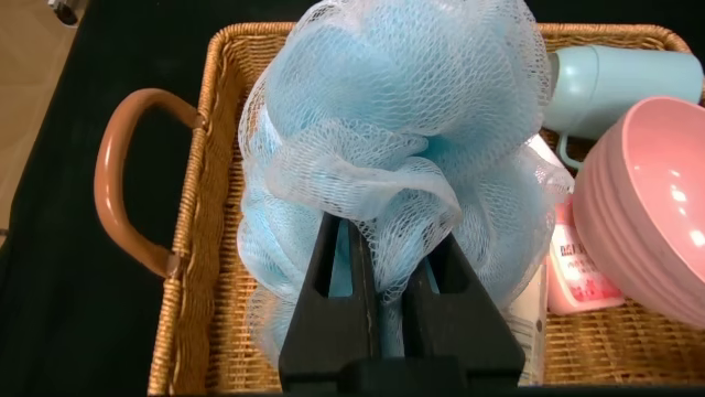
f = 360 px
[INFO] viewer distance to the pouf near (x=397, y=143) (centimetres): 10
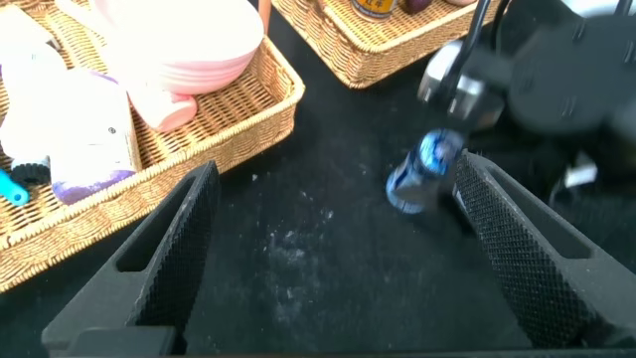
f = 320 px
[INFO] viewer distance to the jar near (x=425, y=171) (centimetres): 29
